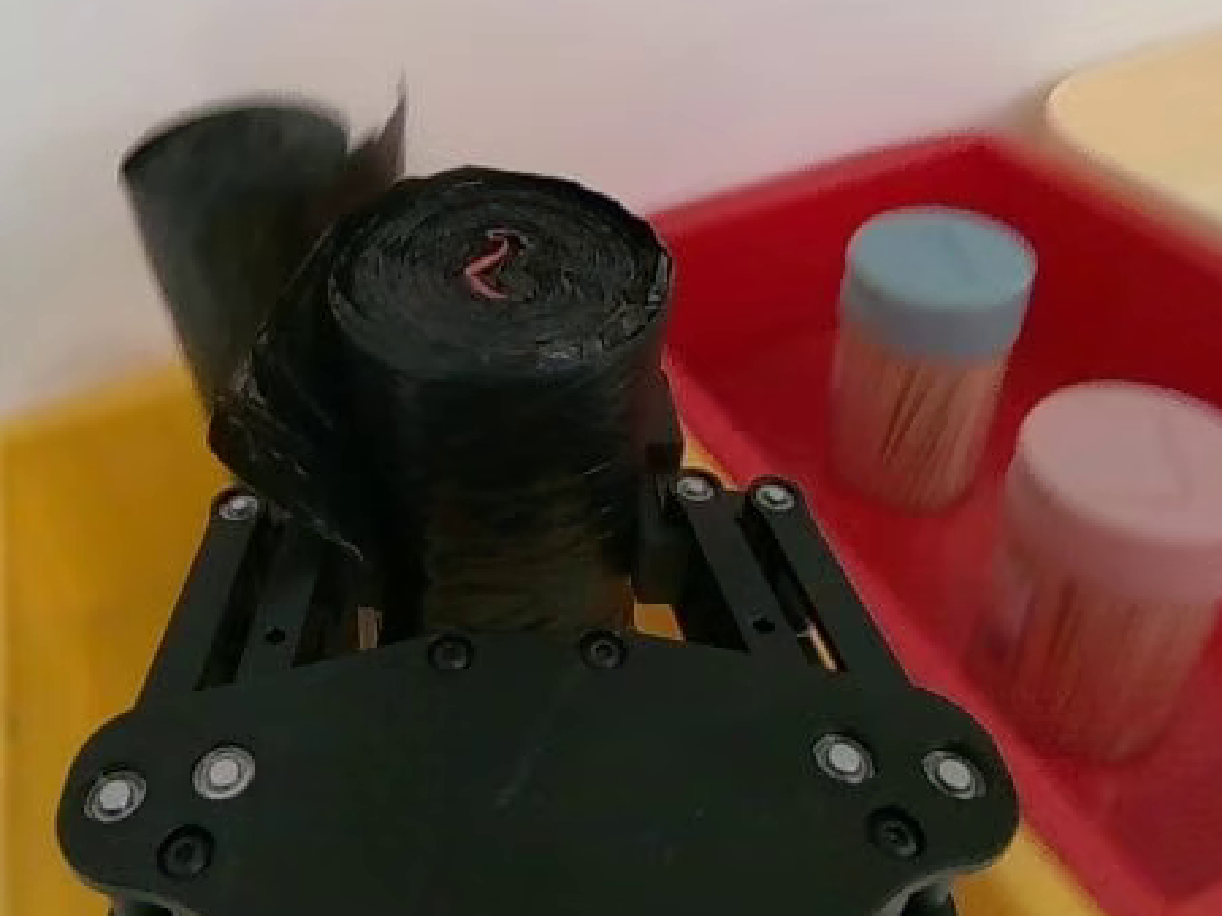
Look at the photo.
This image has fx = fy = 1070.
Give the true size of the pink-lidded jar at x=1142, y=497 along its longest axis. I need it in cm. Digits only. 9.0
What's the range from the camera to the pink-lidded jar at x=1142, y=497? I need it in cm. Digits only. 22.5
